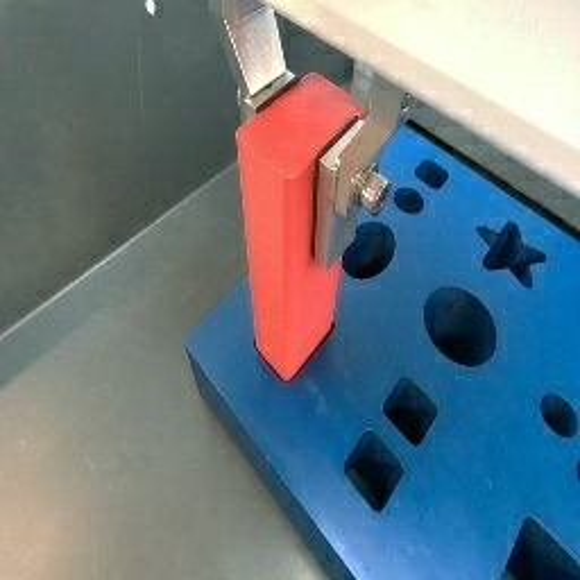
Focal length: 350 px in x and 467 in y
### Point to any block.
(431, 408)

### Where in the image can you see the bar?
(291, 239)

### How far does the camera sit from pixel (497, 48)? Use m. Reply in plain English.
Around 0.063 meters.

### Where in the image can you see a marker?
I'd need a view that shows the marker, and this one doesn't.

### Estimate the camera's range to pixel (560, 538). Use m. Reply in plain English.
Estimated at 0.158 meters.

